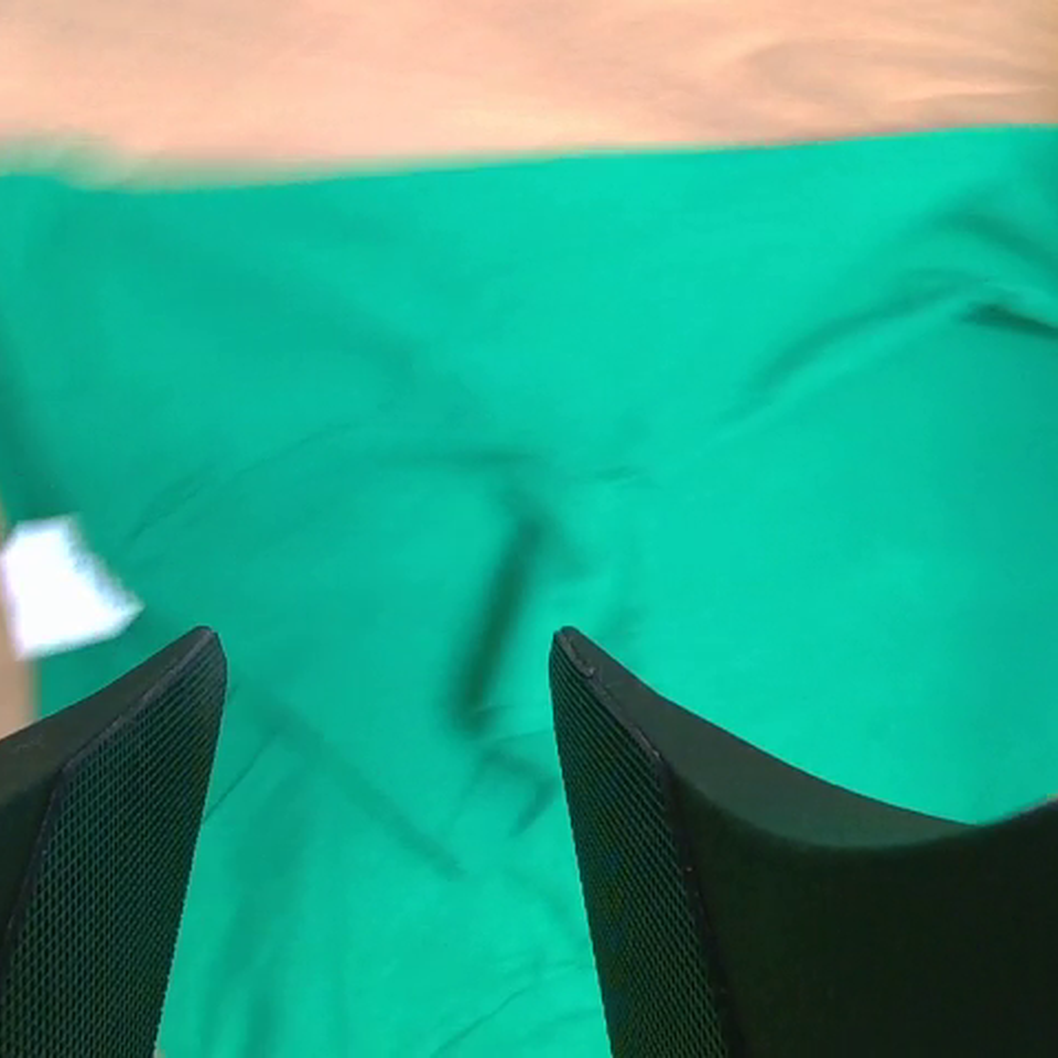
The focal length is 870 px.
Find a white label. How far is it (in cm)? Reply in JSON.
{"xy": [67, 605], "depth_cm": 23.8}
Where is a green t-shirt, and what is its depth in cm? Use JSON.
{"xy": [757, 417], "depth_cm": 35.4}
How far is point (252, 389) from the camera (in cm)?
25.7
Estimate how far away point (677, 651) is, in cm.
34.5
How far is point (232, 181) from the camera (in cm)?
25.2
